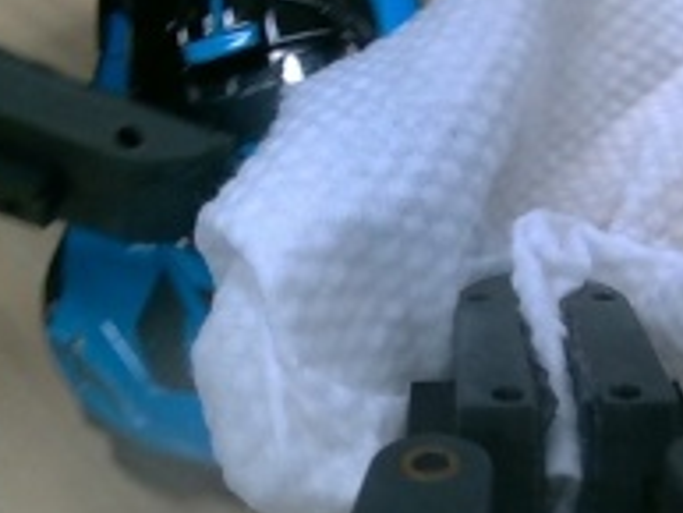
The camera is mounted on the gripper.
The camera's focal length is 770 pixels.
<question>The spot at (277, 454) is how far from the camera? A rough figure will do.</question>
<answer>approximately 8 cm</answer>
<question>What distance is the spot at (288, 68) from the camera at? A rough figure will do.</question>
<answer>approximately 12 cm</answer>
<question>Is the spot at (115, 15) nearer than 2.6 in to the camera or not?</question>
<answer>no</answer>
